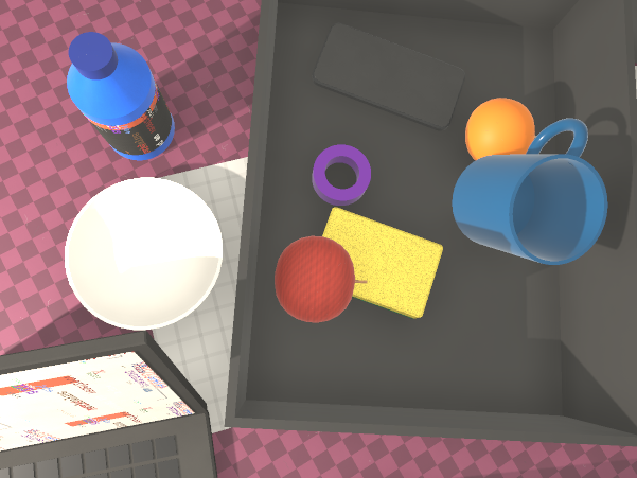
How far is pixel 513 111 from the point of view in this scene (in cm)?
48.1

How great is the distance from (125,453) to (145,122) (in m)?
0.27

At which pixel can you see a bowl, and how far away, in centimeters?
[143, 253], 49.8 centimeters

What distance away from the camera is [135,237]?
50.0cm

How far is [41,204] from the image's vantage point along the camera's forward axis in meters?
0.50

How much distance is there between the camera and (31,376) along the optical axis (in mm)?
305

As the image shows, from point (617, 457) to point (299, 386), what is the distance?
297 millimetres

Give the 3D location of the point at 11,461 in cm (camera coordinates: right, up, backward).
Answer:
(-25.1, -18.2, -45.1)

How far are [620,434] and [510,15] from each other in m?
0.40

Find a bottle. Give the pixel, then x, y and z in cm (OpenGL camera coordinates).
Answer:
(119, 96), at (-14.9, 10.6, -41.3)

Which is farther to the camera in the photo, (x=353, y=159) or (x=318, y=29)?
(x=318, y=29)

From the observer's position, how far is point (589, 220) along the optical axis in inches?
16.69

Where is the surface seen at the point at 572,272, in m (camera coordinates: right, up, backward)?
(0.231, -0.031, -0.497)

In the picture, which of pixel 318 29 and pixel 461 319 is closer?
pixel 461 319

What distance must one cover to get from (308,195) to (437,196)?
124mm

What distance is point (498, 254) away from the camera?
0.52 m

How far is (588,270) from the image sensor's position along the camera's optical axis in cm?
47.1

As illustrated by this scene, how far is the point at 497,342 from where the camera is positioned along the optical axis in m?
0.51

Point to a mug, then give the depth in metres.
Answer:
(543, 201), 0.484 metres
